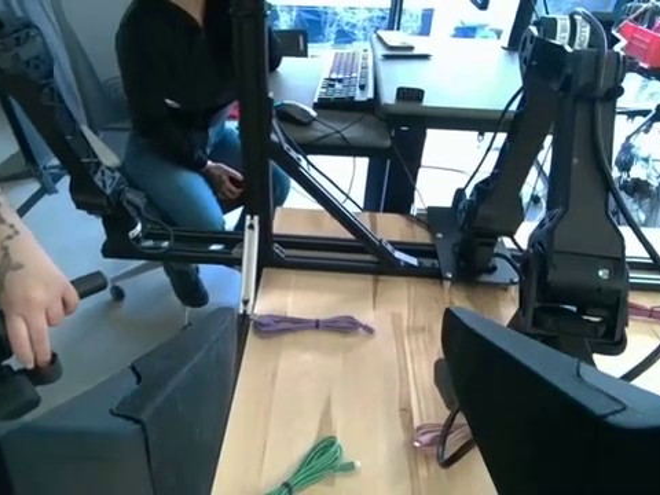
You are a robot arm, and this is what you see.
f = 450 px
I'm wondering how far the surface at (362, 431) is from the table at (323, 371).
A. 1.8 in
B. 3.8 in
B.
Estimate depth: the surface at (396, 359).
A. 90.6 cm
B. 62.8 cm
B.
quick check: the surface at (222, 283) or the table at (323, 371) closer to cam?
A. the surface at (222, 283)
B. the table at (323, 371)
B.
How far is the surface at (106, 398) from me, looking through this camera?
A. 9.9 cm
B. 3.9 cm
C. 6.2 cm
C.
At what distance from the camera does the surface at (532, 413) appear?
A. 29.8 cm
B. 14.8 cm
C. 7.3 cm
C.
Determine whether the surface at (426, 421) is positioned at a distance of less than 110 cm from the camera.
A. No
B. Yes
B.
